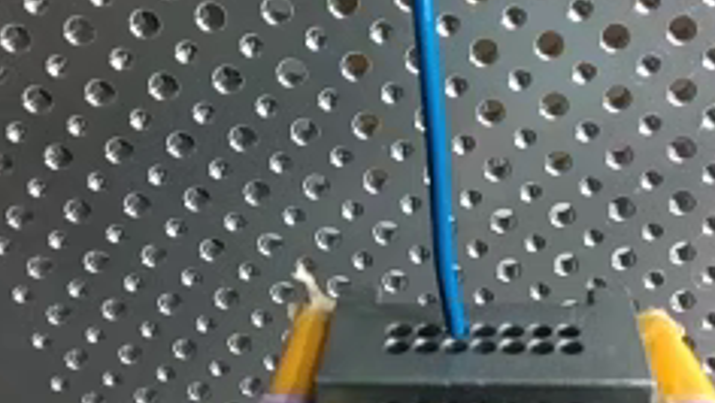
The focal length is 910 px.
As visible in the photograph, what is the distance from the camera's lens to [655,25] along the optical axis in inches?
10.48

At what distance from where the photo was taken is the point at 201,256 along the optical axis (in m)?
0.323

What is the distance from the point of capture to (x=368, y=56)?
0.923ft

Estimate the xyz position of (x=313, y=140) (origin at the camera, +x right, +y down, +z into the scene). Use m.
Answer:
(-0.014, -0.020, 0.297)

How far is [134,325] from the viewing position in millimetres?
341

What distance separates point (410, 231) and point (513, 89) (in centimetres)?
6.2

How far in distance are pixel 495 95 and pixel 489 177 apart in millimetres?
29

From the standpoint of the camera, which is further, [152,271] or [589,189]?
[152,271]

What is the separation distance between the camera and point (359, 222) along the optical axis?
0.310 metres

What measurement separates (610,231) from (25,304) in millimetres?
207

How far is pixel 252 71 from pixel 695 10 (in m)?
0.136

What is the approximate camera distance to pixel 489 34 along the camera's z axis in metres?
0.274

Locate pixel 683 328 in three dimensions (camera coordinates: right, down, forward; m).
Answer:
(0.117, 0.046, 0.318)

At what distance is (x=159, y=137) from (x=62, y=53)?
0.038 m

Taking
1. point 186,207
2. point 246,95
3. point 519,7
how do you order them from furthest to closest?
point 186,207 → point 246,95 → point 519,7

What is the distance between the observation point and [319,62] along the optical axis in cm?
28.4

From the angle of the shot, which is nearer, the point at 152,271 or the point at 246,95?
the point at 246,95

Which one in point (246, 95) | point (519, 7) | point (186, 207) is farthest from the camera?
point (186, 207)

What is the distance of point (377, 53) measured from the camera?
28.1cm

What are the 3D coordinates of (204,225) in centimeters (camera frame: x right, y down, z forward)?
(-5.1, 0.8, 31.7)

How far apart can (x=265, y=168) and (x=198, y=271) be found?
0.160 ft

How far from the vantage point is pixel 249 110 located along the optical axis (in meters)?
0.295

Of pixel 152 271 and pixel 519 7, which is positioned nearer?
pixel 519 7
